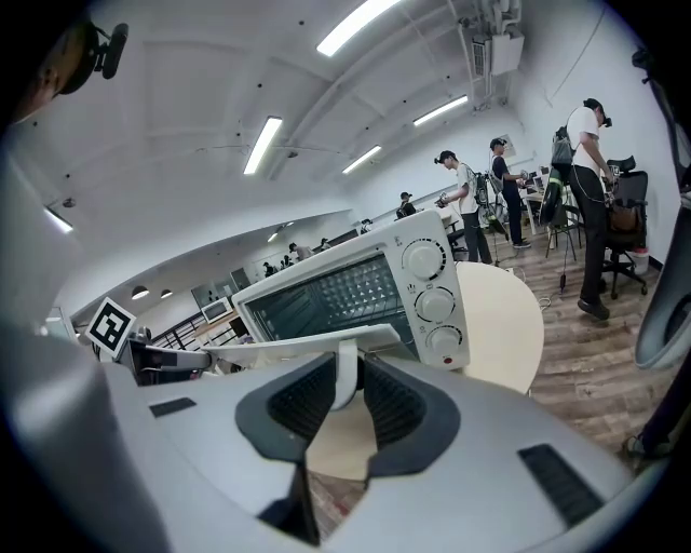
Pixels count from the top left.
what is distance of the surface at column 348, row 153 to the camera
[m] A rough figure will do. 4.00 metres
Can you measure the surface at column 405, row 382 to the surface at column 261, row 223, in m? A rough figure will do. 4.21 metres
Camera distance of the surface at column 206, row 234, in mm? 2650 millimetres
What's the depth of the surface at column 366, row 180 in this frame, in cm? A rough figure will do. 495 centimetres
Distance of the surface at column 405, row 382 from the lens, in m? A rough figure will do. 0.07 metres
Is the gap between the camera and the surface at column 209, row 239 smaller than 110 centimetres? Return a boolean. False
